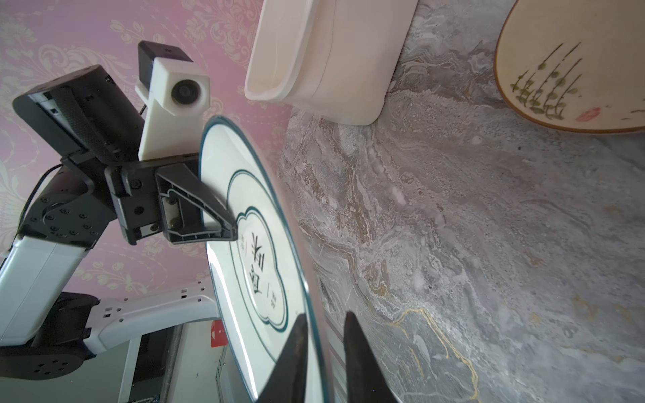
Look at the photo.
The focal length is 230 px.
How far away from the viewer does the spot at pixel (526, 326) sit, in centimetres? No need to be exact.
20 centimetres
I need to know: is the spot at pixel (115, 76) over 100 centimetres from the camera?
nope
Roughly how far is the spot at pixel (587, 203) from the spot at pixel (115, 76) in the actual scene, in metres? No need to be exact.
0.82 metres
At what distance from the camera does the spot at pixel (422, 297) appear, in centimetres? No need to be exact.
28 centimetres
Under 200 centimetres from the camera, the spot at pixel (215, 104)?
yep
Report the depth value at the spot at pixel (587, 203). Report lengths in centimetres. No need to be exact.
19 centimetres
